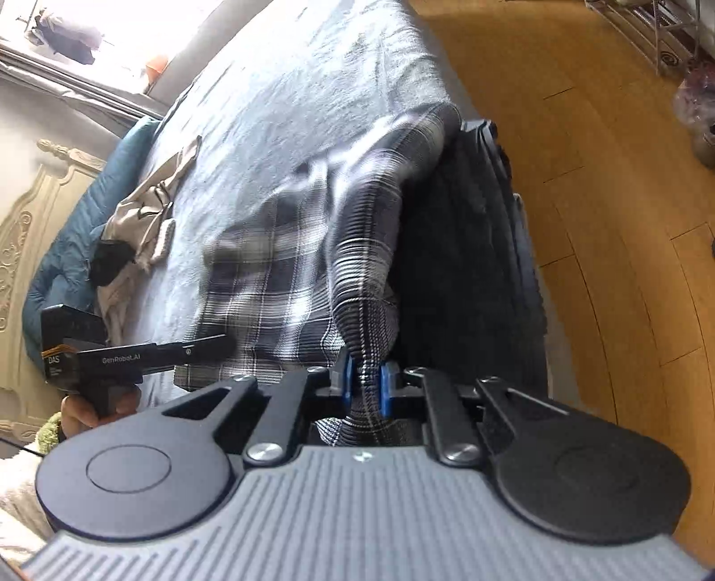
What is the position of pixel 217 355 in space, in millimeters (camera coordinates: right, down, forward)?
(-115, 58, 246)

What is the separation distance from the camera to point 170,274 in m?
0.690

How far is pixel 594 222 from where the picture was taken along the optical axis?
64.4 centimetres

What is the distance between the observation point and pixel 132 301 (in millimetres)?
869

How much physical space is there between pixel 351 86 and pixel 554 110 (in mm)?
657

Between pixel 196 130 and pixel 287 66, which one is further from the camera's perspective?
pixel 196 130

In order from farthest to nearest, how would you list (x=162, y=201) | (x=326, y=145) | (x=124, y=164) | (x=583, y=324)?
(x=124, y=164), (x=162, y=201), (x=583, y=324), (x=326, y=145)

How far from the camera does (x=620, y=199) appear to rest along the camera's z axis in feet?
1.987

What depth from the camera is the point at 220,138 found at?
0.714 meters

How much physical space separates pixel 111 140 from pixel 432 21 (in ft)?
7.244

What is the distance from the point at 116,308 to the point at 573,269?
1.375 m

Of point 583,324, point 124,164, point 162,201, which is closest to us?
point 583,324

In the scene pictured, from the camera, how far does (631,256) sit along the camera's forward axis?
1.869 feet

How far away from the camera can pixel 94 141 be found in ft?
5.527

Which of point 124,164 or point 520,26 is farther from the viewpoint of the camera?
point 124,164

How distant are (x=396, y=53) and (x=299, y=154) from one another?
230 millimetres

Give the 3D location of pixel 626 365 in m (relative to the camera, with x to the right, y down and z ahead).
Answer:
(0.559, 0.175, 0.529)

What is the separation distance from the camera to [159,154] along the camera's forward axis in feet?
3.915

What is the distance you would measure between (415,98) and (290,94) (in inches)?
11.83

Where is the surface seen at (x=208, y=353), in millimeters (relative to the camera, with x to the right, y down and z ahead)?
(-121, 56, 243)

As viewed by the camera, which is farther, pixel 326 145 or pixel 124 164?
pixel 124 164

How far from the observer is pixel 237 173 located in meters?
0.593

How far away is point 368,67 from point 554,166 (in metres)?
0.561
